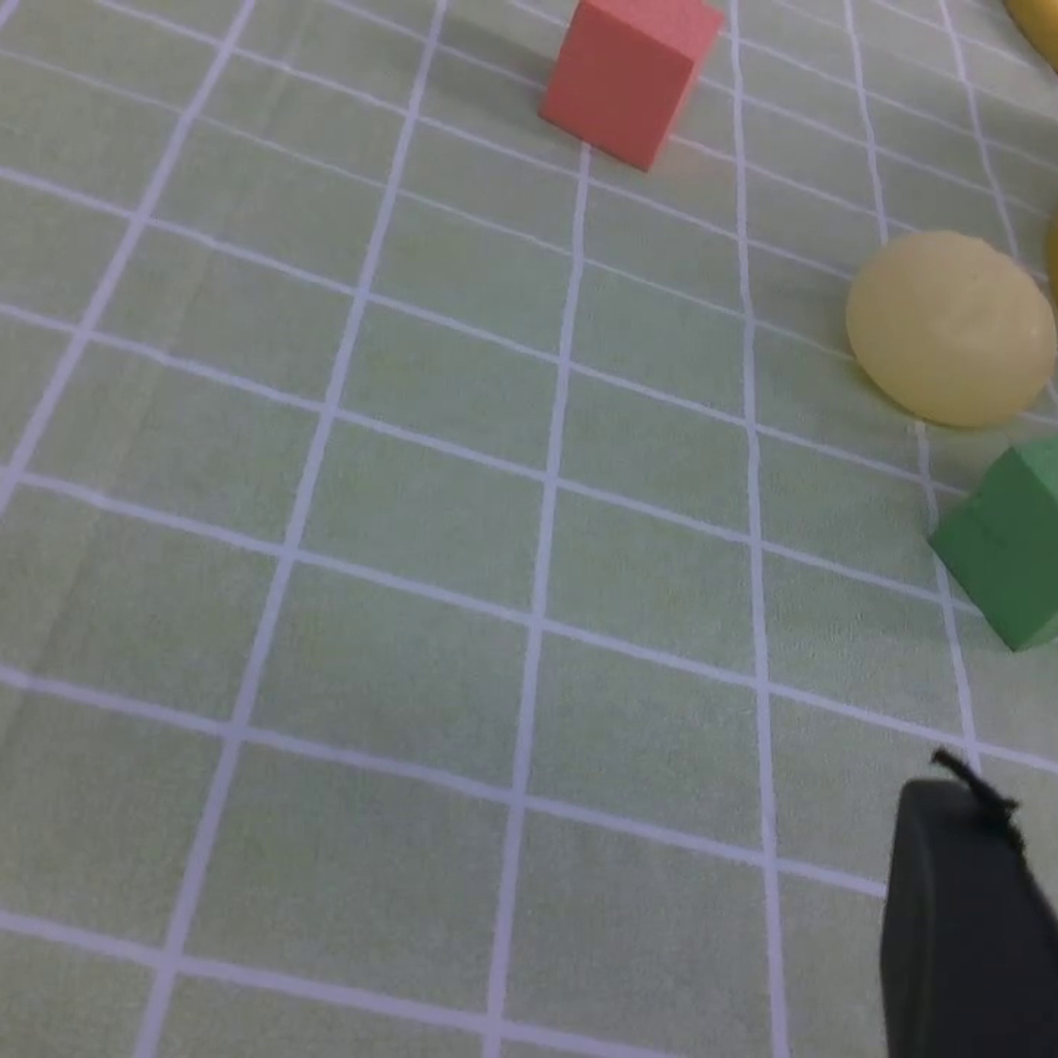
To place the yellow bun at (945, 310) at the horizontal centre of the image, should we move it left or right?
Left.
Does the yellow bun come in narrower than 10 centimeters?
Yes.
